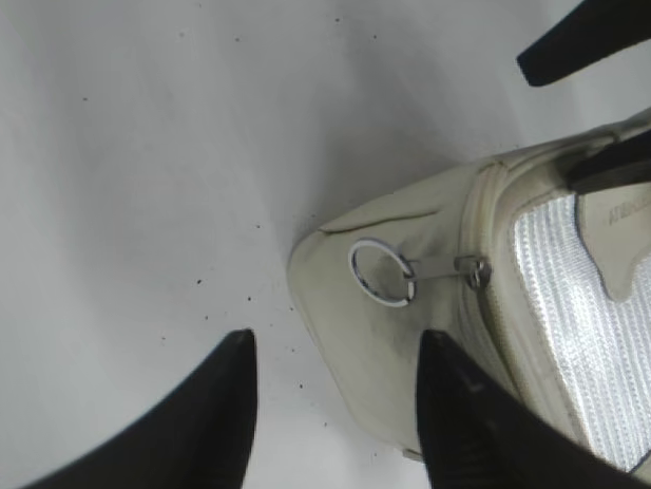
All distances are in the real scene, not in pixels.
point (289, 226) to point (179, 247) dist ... 2.6 inches
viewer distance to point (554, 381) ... 7.3 inches
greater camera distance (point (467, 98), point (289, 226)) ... point (467, 98)
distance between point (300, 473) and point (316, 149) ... 7.4 inches
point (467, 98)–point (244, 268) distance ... 8.5 inches
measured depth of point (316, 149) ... 12.5 inches
